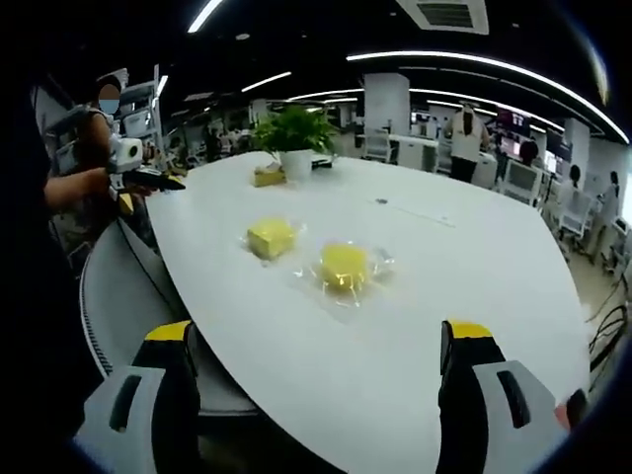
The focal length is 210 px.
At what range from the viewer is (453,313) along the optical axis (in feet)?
0.840

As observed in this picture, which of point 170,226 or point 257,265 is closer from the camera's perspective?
point 257,265

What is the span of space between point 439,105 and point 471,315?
6293 millimetres

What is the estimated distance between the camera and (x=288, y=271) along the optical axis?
375 mm

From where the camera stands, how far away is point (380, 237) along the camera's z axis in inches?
17.99

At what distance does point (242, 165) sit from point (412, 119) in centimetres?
530.3

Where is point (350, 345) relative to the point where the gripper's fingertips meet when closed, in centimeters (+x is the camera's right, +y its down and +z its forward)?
(3.0, 8.8, 11.1)

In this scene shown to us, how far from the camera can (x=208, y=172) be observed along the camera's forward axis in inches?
50.92

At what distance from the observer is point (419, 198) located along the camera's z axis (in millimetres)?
651

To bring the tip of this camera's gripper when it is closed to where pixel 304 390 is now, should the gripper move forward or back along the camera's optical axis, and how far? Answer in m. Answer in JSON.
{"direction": "forward", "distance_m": 0.059}

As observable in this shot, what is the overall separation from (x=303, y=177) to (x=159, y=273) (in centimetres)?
69.5

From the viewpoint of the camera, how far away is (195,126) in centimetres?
428.5

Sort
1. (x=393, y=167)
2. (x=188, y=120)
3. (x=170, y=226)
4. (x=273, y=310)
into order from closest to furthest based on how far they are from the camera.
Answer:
(x=273, y=310)
(x=170, y=226)
(x=393, y=167)
(x=188, y=120)

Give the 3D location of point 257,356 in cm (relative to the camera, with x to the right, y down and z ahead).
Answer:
(-7.7, 15.7, 22.5)

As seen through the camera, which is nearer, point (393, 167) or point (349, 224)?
point (349, 224)

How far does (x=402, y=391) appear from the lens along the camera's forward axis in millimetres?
172

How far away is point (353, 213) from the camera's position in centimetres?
56.7

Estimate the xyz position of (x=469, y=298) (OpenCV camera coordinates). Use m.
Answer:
(0.258, 0.110, 0.273)

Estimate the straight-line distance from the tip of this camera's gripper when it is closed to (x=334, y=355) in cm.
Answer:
13.8

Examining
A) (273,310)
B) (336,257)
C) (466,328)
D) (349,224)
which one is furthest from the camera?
(349,224)

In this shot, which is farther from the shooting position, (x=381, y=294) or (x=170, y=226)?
(x=170, y=226)

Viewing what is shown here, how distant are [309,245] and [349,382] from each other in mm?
295

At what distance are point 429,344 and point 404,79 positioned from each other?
604.3 centimetres

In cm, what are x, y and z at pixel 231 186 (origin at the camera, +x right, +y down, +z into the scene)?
(-39.5, -21.8, 88.5)

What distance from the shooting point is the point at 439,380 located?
0.564 feet

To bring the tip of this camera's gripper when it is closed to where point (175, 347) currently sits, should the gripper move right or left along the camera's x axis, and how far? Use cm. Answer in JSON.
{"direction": "left", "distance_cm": 7.7}

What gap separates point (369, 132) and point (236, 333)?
3.653 metres
